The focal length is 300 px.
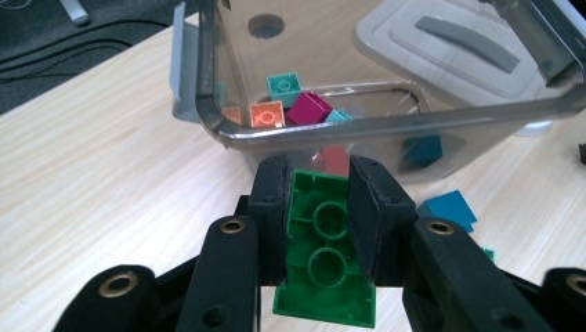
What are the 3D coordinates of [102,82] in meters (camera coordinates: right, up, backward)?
(-0.219, 0.097, -0.345)

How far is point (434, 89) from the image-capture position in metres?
0.334

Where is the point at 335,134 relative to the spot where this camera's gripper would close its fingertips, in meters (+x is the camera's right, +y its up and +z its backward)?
(0.012, 0.023, -0.045)

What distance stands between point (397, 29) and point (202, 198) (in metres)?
0.311

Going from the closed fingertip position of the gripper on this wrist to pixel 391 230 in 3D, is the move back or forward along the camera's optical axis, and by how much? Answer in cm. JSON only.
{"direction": "back", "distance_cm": 3.8}

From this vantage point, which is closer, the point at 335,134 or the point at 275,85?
the point at 335,134

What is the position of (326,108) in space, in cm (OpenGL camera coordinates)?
(3.5, 5.6, -29.3)

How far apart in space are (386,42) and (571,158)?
228 mm

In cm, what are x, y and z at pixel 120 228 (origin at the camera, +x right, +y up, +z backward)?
(-15.1, -5.6, -26.3)

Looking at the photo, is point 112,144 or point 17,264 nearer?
point 17,264

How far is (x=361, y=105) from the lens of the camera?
326mm

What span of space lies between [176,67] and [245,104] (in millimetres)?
124

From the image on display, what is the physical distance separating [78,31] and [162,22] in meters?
0.372

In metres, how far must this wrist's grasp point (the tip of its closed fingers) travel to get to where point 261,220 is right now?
0.042

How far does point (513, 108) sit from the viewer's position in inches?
6.48

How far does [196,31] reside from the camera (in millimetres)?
213

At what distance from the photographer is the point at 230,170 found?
0.290 metres

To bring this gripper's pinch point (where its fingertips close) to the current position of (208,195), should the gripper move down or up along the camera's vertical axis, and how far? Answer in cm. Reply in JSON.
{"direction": "down", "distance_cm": 2.1}

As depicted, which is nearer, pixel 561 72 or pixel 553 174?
pixel 561 72

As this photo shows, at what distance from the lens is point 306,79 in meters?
0.345

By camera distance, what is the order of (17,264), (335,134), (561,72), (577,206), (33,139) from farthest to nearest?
(33,139) > (577,206) > (17,264) > (561,72) > (335,134)

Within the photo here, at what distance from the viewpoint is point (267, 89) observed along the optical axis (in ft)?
1.106

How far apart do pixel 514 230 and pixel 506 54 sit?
0.691 feet

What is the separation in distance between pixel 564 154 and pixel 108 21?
167.1cm

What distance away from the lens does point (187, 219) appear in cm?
26.7

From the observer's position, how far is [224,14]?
0.235 meters

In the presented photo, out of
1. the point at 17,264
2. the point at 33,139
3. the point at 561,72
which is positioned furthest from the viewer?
the point at 33,139
